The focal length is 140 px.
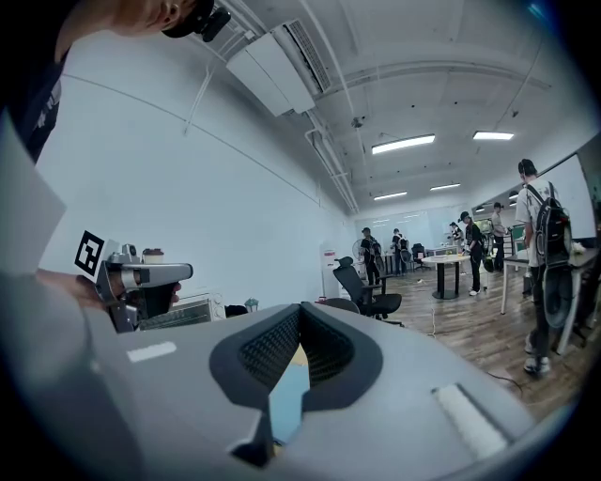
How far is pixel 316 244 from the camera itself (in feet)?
8.54

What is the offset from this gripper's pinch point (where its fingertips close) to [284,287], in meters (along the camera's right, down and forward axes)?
(-0.192, 0.525, 1.453)

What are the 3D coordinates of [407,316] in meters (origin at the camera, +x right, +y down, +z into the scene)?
(1.675, 1.269, 1.774)

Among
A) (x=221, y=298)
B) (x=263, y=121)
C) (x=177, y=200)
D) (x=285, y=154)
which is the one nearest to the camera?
(x=221, y=298)

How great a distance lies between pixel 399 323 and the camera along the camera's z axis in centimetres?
150.0

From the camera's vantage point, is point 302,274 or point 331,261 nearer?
point 302,274

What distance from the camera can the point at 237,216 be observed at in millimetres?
1123

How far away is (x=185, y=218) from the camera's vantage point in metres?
0.74

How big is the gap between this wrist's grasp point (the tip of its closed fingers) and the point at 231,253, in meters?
1.07

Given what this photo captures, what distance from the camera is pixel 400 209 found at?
15.397 feet

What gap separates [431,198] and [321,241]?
16.613 ft

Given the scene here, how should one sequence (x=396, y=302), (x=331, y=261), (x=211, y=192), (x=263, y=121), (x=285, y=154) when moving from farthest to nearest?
(x=331, y=261) → (x=285, y=154) → (x=263, y=121) → (x=396, y=302) → (x=211, y=192)

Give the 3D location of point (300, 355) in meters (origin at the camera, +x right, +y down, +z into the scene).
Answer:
(-0.006, 0.465, 0.458)

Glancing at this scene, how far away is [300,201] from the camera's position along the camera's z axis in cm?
227.7

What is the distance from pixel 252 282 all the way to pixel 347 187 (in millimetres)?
3467

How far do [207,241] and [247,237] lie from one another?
378 mm

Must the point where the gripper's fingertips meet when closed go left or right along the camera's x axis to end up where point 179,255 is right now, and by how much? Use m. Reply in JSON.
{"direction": "left", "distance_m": 0.710}

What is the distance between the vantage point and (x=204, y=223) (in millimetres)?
856

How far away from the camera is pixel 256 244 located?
50.76 inches

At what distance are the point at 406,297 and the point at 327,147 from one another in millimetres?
3305

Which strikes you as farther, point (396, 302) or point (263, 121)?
point (263, 121)

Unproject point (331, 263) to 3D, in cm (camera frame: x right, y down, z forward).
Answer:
(55.5, 51.4, 261.7)

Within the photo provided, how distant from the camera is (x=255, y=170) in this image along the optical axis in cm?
139.1

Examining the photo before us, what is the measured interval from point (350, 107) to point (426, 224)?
16.396ft

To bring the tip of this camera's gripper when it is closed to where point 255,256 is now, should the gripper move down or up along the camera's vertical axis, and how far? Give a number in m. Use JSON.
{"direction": "down", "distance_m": 0.127}

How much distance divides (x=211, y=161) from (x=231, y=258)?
30.92 inches

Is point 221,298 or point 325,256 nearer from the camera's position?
point 221,298
